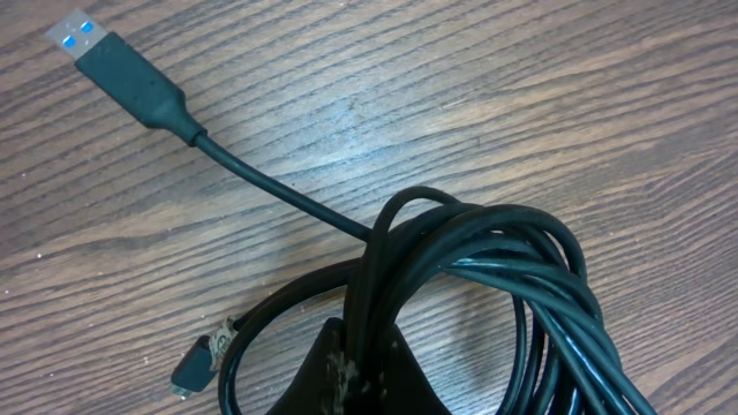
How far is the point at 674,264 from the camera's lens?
196 millimetres

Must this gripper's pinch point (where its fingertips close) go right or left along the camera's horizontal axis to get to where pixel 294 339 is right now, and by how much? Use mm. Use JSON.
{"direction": "left", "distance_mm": 34}

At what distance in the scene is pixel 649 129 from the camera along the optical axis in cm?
19.8

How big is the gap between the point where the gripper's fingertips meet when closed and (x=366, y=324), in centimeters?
1.7

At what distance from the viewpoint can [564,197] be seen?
191mm

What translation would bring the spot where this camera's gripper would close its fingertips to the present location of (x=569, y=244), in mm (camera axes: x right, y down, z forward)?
(58, -23, 11)

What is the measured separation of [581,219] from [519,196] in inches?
1.41

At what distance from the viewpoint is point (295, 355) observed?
174mm

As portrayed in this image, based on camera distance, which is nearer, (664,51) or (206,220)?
(206,220)

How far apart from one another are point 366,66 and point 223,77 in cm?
6.8

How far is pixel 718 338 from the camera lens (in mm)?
197

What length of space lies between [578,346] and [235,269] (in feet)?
0.455

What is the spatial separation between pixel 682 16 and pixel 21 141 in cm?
33.7

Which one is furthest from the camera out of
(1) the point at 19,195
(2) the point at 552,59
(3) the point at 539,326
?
(2) the point at 552,59

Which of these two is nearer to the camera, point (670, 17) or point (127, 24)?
point (127, 24)

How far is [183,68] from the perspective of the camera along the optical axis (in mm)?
174

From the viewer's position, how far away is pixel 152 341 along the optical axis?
0.167 metres

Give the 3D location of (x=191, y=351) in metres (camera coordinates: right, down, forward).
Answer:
(-0.079, 0.063, 0.165)

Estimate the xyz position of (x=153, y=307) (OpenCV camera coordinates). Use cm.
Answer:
(-9.7, 4.5, 16.8)

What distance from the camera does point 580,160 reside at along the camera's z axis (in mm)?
193

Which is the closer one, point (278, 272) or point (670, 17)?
point (278, 272)

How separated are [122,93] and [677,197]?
25.2 cm

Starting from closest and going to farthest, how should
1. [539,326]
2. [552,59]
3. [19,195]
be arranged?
[539,326]
[19,195]
[552,59]

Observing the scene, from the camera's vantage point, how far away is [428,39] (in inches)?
7.38

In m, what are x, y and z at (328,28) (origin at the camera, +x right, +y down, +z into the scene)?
(-0.020, -0.088, 0.182)

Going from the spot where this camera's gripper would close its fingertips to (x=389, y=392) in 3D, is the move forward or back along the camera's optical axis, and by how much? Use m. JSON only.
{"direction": "back", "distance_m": 0.035}

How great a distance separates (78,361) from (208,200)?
3.54 inches
